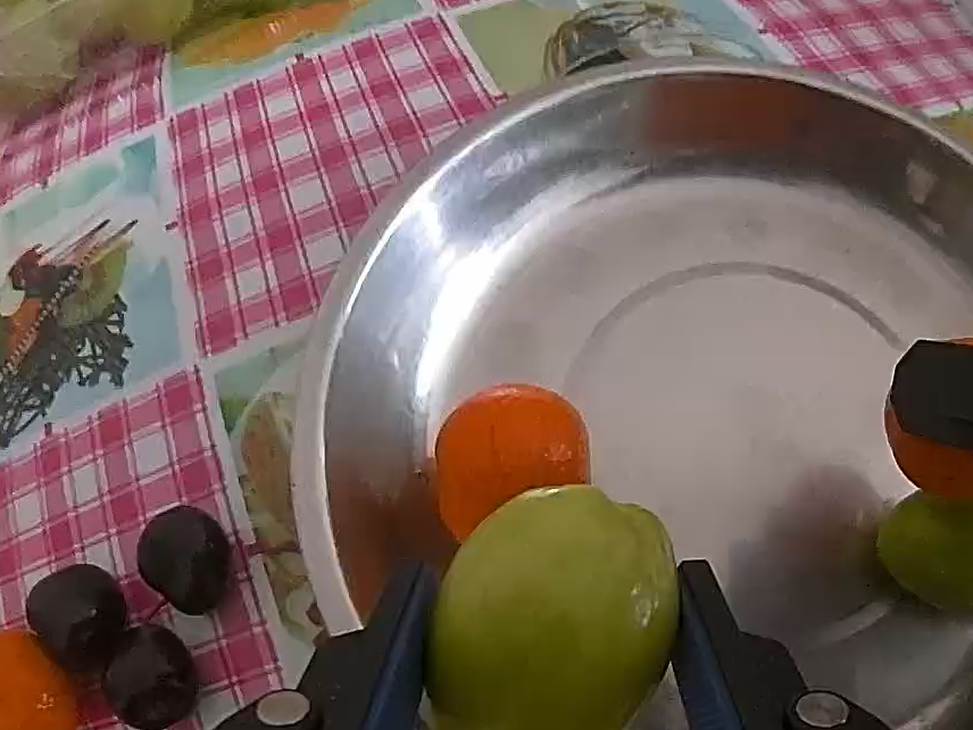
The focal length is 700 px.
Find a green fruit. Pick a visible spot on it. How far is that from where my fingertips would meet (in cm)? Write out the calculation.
Where the fingertips would meet: pixel (541, 573), depth ≈ 13.1 cm
Green fruit: pixel (552, 625), depth ≈ 9.2 cm
Forward = object depth - fingertip depth = 9.2 - 13.1 = -3.9 cm
Right of the fingertips ≈ 0.2 cm
Down from the fingertips ≈ -0.3 cm
Straight-line distance = √(forward² + right² + down²) = √((-3.9)² + 0.2² + (-0.3)²) = 3.9 cm
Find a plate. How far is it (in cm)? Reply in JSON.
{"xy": [716, 256], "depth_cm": 20.4}
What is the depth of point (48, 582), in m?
0.146
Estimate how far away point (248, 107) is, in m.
0.240
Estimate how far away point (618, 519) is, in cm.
10.3
